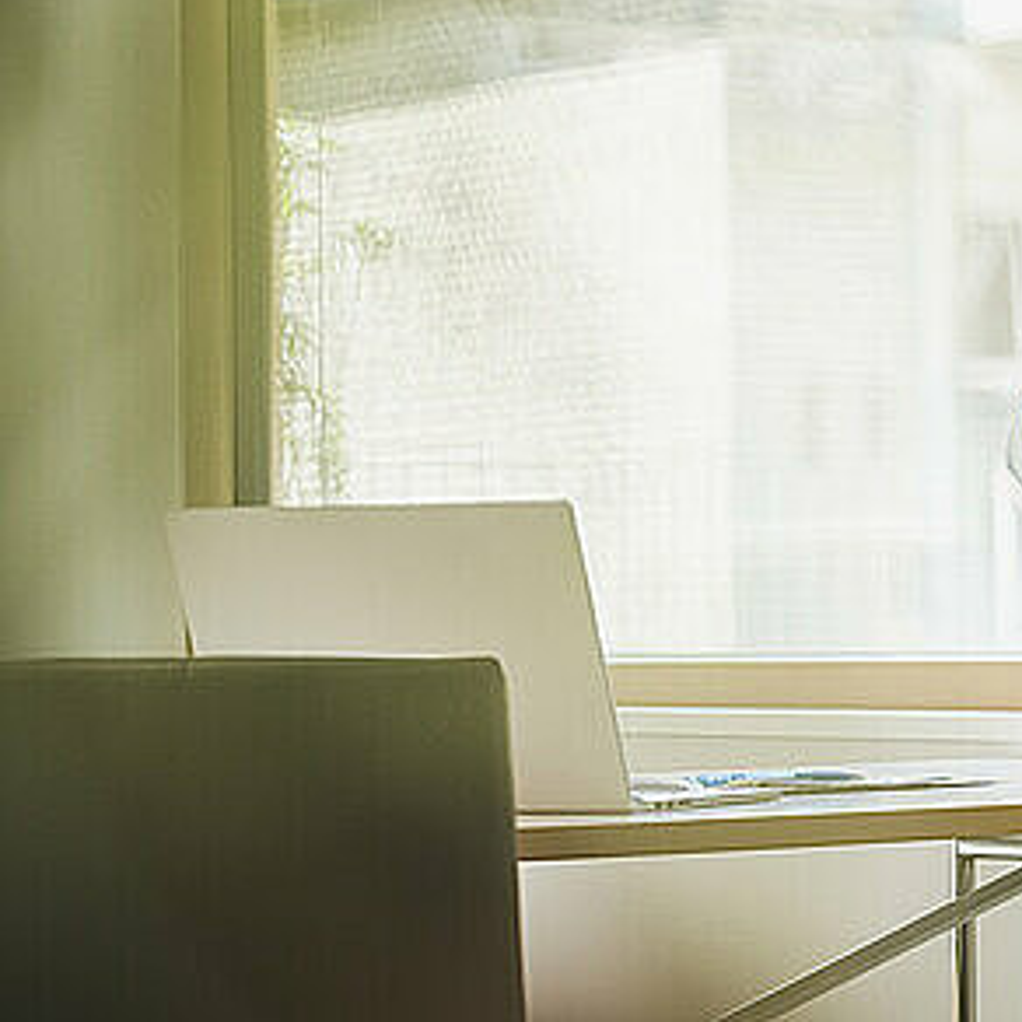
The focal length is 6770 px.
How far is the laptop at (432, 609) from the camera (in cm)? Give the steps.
Edges: (188, 646), (604, 646)
Actual size ≈ 25.9 cm
Apparent size = 604 − 188 = 416 px
Depth = focal length × actual size ÷ apparent size = 6770 × 25.9 ÷ 416 = 421.5 cm
